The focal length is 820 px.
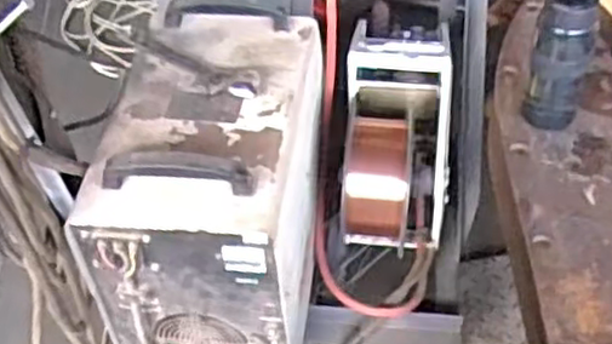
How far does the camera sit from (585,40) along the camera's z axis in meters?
1.109

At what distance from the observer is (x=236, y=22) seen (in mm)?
1374

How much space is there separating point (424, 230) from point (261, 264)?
489 millimetres

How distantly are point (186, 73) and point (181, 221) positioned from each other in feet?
0.932

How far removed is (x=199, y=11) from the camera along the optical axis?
4.631 ft

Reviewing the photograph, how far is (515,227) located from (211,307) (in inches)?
17.83

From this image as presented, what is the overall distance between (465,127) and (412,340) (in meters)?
0.411

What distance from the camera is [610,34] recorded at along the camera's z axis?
1.276 meters

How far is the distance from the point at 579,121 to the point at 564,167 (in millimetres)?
91

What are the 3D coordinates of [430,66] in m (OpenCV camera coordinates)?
(0.222, -0.188, 1.471)

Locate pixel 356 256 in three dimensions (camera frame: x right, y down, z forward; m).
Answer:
(0.094, 0.156, 1.527)

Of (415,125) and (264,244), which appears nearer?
(264,244)

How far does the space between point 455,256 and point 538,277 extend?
508 mm

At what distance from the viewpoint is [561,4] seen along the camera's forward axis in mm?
1045

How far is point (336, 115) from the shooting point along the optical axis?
152.9 centimetres

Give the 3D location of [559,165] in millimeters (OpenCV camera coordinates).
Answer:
(353, -9, 1152)

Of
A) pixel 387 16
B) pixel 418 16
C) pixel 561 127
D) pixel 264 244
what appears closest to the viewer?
pixel 264 244

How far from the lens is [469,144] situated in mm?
1560

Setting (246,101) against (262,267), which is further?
(246,101)

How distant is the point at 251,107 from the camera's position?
4.042 ft

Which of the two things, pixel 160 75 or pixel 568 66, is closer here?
pixel 568 66

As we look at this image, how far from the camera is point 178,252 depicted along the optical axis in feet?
3.693

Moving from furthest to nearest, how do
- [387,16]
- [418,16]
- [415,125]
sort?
[418,16], [387,16], [415,125]
